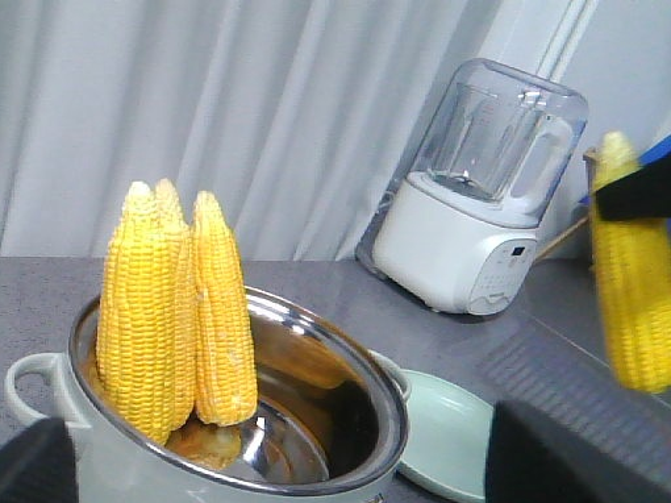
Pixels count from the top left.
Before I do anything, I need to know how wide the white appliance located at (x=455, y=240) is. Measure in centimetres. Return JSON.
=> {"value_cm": 21.5}
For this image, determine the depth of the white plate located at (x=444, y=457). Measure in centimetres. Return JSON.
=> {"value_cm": 67.0}
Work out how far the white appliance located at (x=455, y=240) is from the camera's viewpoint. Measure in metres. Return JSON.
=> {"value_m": 0.961}
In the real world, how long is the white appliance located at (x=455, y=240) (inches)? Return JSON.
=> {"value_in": 14.3}
